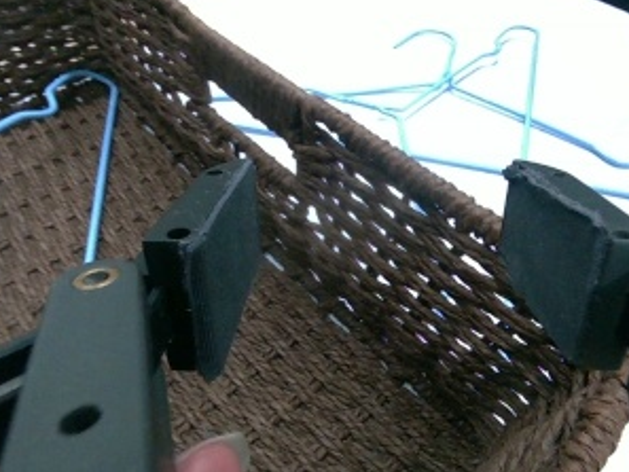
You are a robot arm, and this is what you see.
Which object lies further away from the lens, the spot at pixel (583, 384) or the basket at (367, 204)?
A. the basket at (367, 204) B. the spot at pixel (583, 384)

A. the basket at (367, 204)

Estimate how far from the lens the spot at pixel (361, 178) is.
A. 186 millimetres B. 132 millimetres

A. 186 millimetres

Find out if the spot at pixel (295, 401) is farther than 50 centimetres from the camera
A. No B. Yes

A. No

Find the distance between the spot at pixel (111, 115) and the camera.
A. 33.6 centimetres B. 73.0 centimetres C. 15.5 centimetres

A. 33.6 centimetres

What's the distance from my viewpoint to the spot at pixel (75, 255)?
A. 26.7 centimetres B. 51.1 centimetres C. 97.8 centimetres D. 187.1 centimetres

A. 26.7 centimetres

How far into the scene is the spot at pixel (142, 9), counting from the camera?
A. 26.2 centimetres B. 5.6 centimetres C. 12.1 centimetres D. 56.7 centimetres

A. 26.2 centimetres

